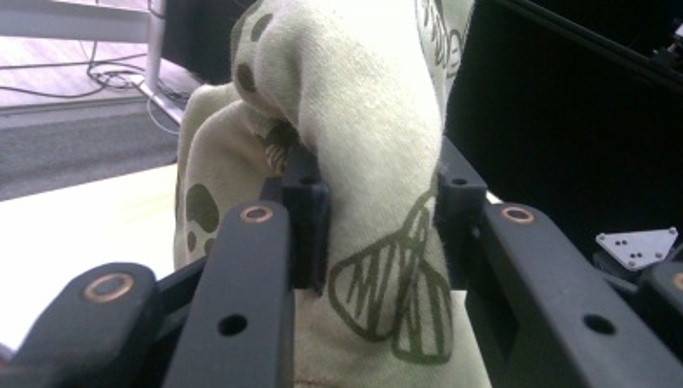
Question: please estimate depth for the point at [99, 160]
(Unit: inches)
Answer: 54.6in.

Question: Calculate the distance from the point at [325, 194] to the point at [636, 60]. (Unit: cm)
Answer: 125.9cm.

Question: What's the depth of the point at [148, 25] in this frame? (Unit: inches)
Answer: 67.7in.

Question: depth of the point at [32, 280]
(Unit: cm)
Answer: 32.1cm.

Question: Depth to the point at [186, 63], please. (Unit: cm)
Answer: 201.7cm.

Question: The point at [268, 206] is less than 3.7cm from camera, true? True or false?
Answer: False.

